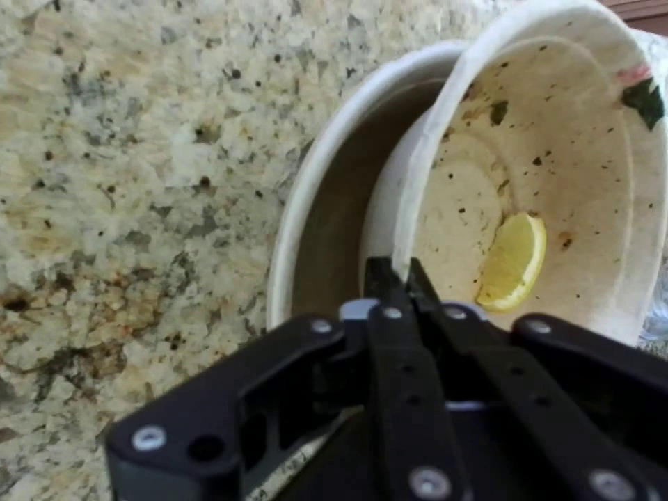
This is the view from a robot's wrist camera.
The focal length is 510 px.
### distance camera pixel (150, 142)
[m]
About 0.203 m

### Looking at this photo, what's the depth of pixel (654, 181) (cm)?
About 27.2 cm

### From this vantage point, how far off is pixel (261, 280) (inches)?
About 9.7 in

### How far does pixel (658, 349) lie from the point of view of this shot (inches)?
About 21.1 in

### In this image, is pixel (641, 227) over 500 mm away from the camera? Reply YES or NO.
NO

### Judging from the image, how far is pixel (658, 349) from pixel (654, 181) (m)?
About 0.338 m

